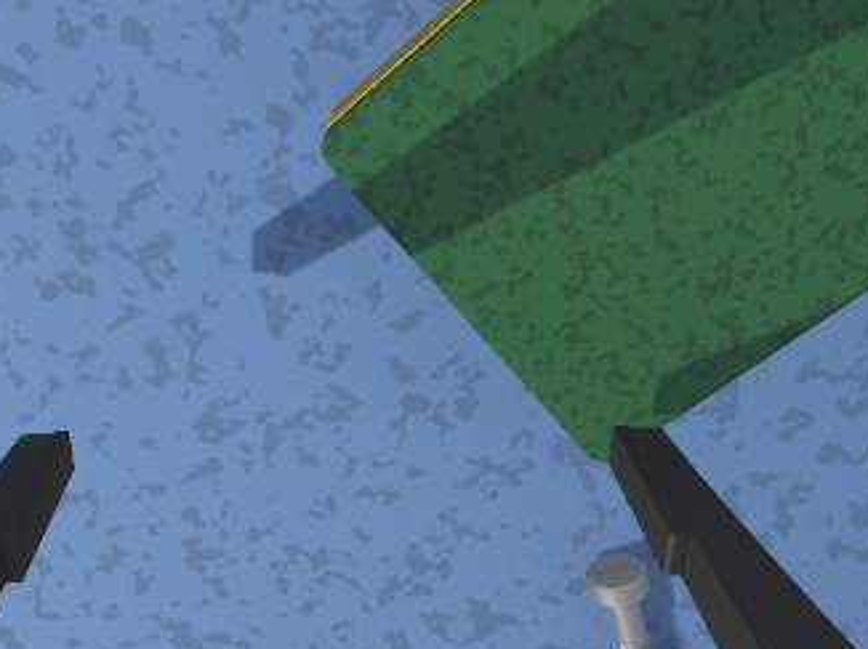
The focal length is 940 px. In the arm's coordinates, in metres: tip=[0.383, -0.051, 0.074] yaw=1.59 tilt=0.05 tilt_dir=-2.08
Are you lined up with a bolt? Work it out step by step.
Bolt: at (624, 591)
Going straight down, the gripper lands at: (347, 354)
Offset right in the image ≈ 0.052 m
Offset up in the image ≈ -0.043 m
Image right, in the arm's axes = (cos(yaw), sin(yaw)) = (cos(1.59), sin(1.59)) = (-0.019, 1.000)
Image up, in the arm's axes = (-sin(yaw), cos(yaw)) = (-1.000, -0.019)
Move = offset right × image right + offset up × image up = 0.052 × (-0.019, 1.000) + (-0.043) × (-1.000, -0.019) = (0.042, 0.053) m
Target = tip + move = (0.383, -0.051) + (0.042, 0.053) = (0.425, 0.002) m
Length of the move = √(0.042² + 0.053²) = 0.068 m
Lined up (within 0.02 m)? 0.068 ≥ 0.02, so no
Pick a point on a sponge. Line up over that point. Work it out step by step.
Sponge: at (754, 99)
Going straight down, the gripper lands at: (347, 354)
Offset right in the image ≈ 0.057 m
Offset up in the image ≈ 0.050 m
Image right, in the arm's axes = (cos(yaw), sin(yaw)) = (cos(1.59), sin(1.59)) = (-0.019, 1.000)
Image up, in the arm's axes = (-sin(yaw), cos(yaw)) = (-1.000, -0.019)
Move = offset right × image right + offset up × image up = 0.057 × (-0.019, 1.000) + 0.050 × (-1.000, -0.019) = (-0.051, 0.056) m
Target = tip + move = (0.383, -0.051) + (-0.051, 0.056) = (0.332, 0.005) m
Length of the move = √((-0.051)² + 0.056²) = 0.076 m
Already lined up (within 0.02 m)? 0.076 ≥ 0.02, so no
